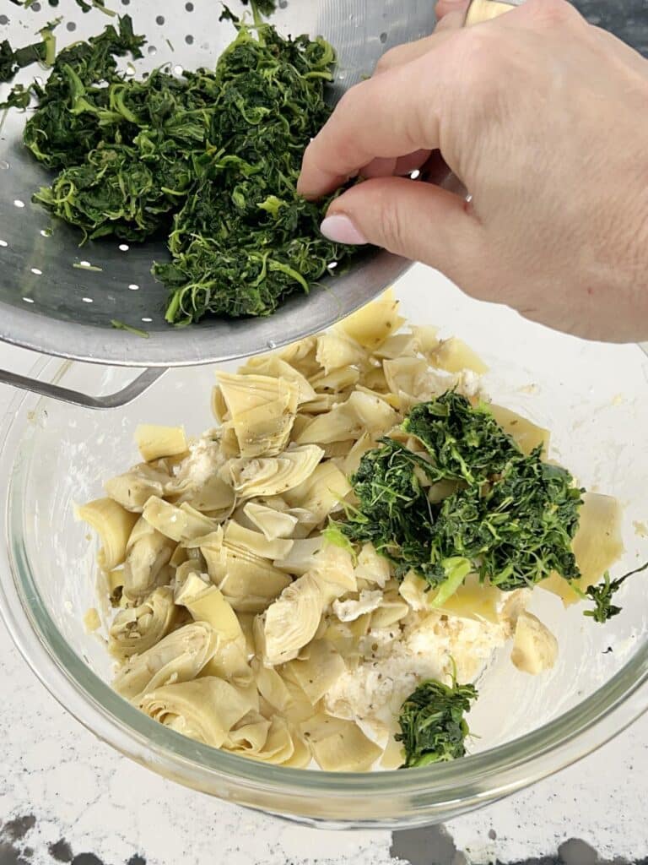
Give me the depth of the artichoke heart at (199, 708). 0.430 m, roughly.
How far back from the lens is the spot at pixel (565, 115)? Looks like 0.359 m.
So how far away from us is the clump of spinach at (480, 508) in this picture? I'd say 0.449 m.
